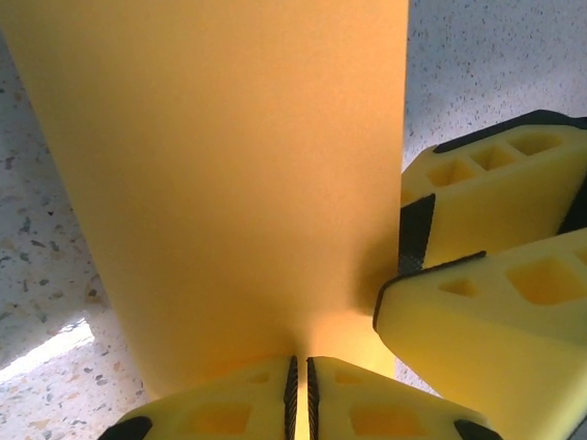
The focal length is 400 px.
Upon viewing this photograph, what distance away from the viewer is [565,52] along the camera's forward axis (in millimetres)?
342

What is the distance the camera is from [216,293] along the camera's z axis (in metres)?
0.085

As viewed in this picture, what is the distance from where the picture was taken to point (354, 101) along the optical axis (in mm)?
75

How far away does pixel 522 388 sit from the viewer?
68 mm

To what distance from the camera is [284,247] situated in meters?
0.083

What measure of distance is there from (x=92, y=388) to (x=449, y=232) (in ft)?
0.343

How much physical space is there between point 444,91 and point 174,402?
20.1 centimetres

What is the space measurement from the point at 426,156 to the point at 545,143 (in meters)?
0.031

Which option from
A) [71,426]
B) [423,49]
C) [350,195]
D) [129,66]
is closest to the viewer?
[129,66]

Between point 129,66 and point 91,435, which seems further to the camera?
point 91,435

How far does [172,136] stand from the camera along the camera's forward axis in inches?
2.65

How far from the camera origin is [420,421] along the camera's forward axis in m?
0.062

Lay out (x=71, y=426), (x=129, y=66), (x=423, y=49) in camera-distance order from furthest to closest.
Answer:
(x=423, y=49) > (x=71, y=426) > (x=129, y=66)

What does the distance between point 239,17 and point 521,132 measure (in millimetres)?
87

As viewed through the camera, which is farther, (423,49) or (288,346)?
(423,49)

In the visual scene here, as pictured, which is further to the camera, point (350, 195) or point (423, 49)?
point (423, 49)

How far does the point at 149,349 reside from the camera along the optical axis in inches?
3.70

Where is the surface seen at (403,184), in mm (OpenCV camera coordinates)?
(29, -9, 108)

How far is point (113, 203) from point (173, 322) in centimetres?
3.0

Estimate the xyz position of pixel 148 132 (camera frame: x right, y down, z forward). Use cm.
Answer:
(-2.4, -1.4, 6.6)

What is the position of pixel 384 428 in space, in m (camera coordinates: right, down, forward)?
(0.016, 0.036, 0.068)

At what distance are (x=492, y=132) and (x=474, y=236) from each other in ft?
0.107

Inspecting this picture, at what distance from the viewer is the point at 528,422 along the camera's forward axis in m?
0.070
